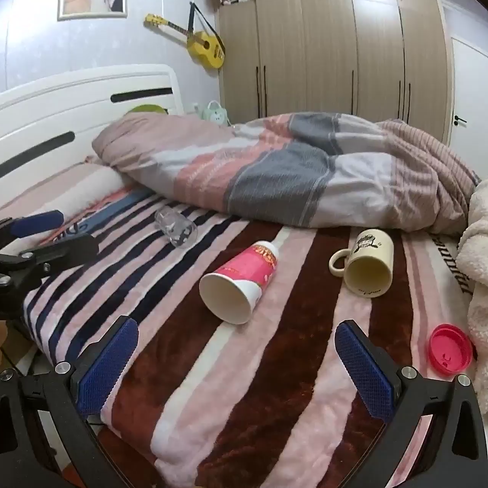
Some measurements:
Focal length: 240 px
### If every pixel's x were replaced by width minus x, which side would the cream mug land on, right or left?
Left

### Which side of the red paper cup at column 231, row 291 is the inner side, facing the cream mug, in the image, left or right?
Right

